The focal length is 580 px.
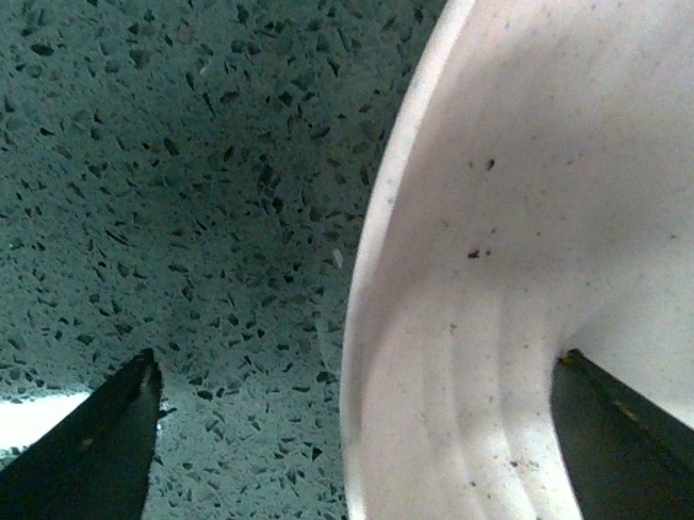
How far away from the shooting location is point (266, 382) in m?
0.10

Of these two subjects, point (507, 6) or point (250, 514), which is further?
point (250, 514)

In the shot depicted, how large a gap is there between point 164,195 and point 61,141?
18mm

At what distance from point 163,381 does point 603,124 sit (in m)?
0.09

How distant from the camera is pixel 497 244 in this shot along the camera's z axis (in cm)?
9.8

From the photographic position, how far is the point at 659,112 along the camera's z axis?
0.10 m

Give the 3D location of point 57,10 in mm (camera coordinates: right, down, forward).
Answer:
(-44, -38, 83)

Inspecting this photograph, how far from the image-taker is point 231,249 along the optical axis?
0.10m

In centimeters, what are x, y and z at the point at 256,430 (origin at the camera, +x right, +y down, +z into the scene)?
(-1.7, 3.1, 10.5)

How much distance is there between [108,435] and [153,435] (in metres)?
0.02

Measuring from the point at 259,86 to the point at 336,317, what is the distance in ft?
0.13

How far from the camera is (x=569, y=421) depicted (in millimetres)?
100

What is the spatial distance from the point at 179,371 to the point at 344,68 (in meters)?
0.06

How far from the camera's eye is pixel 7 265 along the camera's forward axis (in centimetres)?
9.2

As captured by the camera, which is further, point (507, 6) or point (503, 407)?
point (503, 407)

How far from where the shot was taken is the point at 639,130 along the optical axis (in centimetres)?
9.6

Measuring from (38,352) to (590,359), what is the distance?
3.81 inches

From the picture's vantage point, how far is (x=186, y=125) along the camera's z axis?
90 millimetres

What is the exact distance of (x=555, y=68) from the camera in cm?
8.9

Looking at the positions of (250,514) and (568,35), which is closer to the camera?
(568,35)

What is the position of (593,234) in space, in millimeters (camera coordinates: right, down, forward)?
(41, -4, 100)
